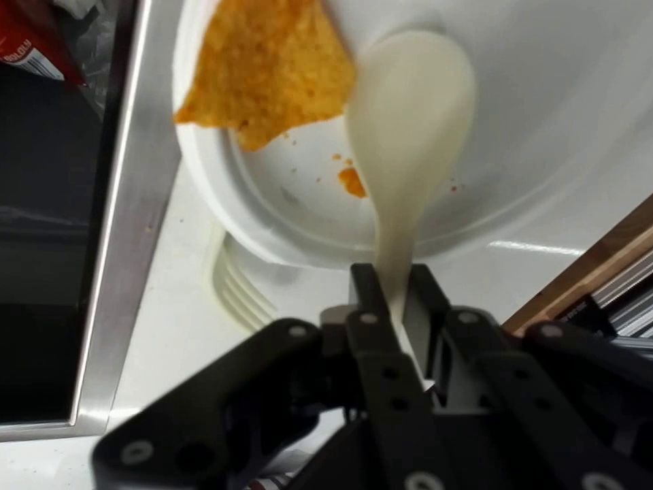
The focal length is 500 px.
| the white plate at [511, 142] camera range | 7 inches |
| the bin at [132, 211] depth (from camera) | 6 inches |
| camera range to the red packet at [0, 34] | 13 inches |
